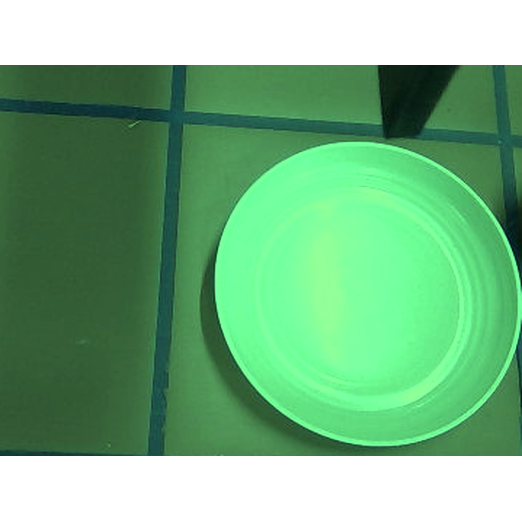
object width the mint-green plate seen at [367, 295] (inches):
8
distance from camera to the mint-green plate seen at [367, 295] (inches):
17
